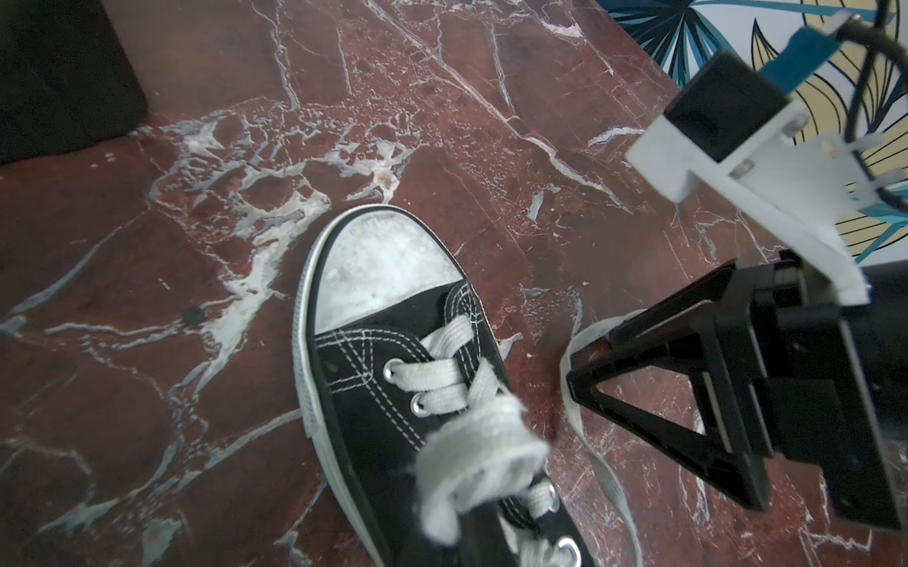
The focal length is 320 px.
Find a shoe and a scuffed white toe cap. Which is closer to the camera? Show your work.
Shoe: pixel (433, 501), depth ≈ 7.2 cm
Scuffed white toe cap: pixel (386, 261), depth ≈ 14.1 cm
Comparison: 7.2 < 14.1
Answer: shoe
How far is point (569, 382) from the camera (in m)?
0.17
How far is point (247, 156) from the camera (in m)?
0.18
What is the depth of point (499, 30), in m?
0.33
